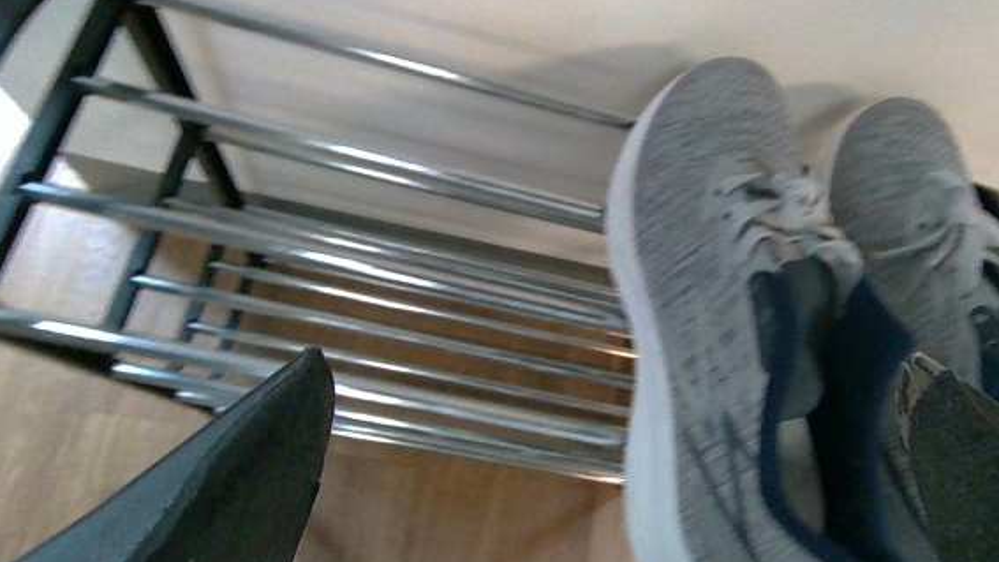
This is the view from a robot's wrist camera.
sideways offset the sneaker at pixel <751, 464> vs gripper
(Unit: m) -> 0.065m right
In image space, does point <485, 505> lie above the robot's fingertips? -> No
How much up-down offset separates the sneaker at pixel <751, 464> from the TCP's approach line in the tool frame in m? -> 0.132m down
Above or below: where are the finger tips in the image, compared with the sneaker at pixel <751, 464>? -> Above
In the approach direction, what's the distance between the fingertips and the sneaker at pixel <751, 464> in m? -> About 0.099m
